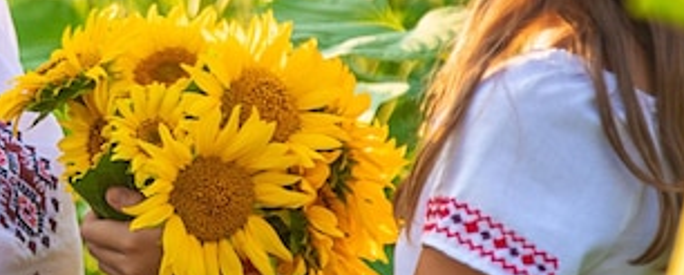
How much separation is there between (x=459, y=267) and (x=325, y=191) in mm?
139

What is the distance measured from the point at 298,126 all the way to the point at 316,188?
6cm

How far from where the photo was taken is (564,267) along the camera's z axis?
1635mm

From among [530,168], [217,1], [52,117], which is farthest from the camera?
[217,1]

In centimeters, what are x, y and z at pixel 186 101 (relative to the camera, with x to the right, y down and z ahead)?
(-12, -3, 162)

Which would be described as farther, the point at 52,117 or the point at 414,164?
the point at 52,117

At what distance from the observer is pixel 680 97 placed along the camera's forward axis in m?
1.69

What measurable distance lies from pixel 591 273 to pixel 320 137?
253mm

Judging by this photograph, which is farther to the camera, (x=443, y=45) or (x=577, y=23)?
(x=443, y=45)

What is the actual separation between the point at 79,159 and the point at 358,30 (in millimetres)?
919

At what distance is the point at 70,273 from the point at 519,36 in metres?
0.62

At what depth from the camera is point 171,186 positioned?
162cm

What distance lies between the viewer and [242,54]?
65.3 inches

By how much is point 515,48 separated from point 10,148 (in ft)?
1.89

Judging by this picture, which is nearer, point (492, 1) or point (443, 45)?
point (492, 1)

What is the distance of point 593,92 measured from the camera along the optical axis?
1640 mm

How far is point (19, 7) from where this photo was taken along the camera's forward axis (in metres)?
2.92

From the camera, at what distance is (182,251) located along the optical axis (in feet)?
5.34

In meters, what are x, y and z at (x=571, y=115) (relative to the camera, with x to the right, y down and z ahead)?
(0.18, -0.02, 1.64)

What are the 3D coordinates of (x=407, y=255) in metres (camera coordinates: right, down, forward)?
(0.06, 0.10, 1.78)

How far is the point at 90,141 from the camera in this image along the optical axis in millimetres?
1720

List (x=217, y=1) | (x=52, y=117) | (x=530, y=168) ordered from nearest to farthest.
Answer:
(x=530, y=168) → (x=52, y=117) → (x=217, y=1)

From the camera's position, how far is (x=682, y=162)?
5.50ft
